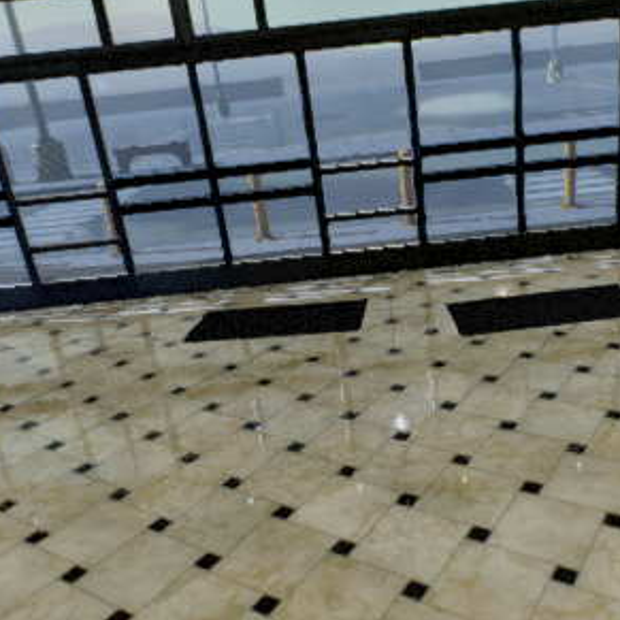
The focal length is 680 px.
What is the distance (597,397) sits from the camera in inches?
157

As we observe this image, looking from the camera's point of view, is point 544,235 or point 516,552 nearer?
point 516,552

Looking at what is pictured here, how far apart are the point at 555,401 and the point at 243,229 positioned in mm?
7143

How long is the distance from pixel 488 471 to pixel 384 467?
1.85ft

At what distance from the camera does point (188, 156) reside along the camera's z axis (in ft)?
58.6

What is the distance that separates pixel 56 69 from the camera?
21.8ft

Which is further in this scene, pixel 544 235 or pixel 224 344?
pixel 544 235

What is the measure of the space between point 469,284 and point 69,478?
12.6 ft

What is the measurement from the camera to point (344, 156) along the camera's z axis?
1611 centimetres

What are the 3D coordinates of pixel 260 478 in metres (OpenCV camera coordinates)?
(-0.25, 0.93, 3.77)

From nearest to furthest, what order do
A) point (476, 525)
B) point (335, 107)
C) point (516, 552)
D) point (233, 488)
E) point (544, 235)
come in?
point (516, 552), point (476, 525), point (233, 488), point (544, 235), point (335, 107)

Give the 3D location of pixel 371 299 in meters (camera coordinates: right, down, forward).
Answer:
(0.61, -0.09, 6.30)

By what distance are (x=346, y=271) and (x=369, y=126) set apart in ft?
58.4

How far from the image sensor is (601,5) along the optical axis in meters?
5.99

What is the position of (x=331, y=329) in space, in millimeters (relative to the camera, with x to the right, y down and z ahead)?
(208, 169, 5698)

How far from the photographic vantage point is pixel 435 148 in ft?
21.3

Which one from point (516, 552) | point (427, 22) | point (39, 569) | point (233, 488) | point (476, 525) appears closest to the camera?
point (516, 552)

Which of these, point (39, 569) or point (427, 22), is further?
point (427, 22)

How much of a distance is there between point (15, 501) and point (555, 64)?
38.2 m

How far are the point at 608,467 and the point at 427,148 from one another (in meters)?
3.97

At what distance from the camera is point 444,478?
3.48 m

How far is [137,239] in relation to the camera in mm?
10743

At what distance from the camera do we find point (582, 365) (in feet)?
14.5
